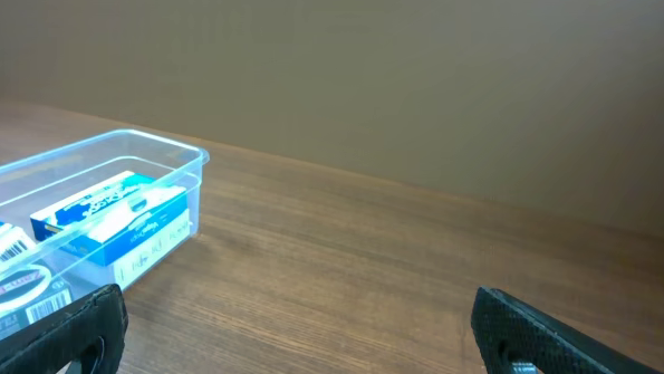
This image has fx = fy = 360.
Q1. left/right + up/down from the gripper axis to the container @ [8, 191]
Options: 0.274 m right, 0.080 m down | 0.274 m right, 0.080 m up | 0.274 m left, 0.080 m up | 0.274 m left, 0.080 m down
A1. 0.274 m left, 0.080 m down

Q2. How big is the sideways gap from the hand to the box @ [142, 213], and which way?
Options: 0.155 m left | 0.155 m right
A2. 0.155 m left

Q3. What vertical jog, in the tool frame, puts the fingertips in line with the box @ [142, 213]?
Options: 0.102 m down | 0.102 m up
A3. 0.102 m down

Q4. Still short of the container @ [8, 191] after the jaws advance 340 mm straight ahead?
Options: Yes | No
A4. No

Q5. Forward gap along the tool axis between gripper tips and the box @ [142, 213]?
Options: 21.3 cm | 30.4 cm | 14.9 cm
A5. 21.3 cm

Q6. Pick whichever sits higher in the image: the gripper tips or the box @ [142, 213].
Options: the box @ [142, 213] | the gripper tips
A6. the box @ [142, 213]

